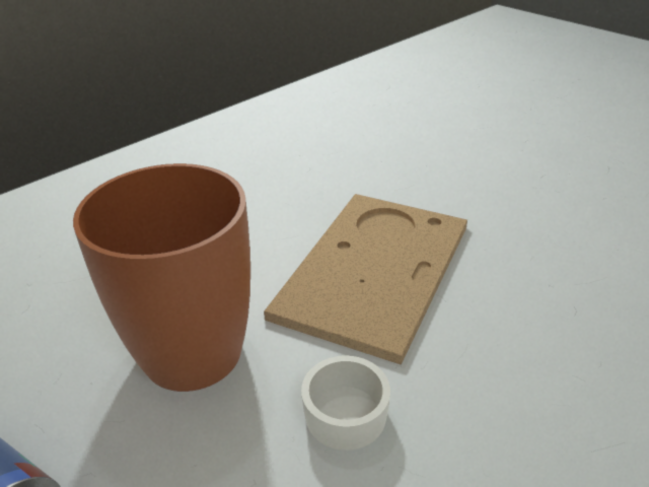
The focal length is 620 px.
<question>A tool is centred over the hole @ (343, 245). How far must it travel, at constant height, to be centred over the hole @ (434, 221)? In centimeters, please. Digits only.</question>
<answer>9</answer>
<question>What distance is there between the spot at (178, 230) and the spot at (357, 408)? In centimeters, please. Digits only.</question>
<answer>17</answer>
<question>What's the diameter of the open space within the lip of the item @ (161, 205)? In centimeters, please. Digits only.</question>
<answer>9</answer>
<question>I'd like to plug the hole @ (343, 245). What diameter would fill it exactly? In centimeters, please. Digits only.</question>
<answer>1</answer>
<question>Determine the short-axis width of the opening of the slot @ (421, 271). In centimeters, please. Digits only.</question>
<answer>1</answer>
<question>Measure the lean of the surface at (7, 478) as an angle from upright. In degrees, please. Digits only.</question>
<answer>62</answer>
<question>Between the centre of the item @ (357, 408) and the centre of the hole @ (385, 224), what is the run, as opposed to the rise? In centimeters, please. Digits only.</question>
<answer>20</answer>
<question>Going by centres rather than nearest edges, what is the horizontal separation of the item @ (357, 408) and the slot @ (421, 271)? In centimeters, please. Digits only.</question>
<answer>14</answer>
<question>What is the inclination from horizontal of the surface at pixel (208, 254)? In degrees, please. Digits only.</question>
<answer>90</answer>
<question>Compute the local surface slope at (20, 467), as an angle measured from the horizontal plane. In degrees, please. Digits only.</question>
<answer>48</answer>
